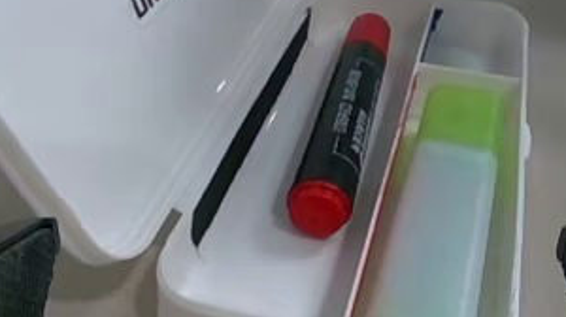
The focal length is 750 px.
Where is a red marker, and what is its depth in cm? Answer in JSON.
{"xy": [334, 121], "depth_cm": 23.2}
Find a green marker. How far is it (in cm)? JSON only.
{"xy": [444, 199], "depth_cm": 21.1}
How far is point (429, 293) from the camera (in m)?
0.183
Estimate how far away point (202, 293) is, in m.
0.198
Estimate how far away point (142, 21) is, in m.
0.216
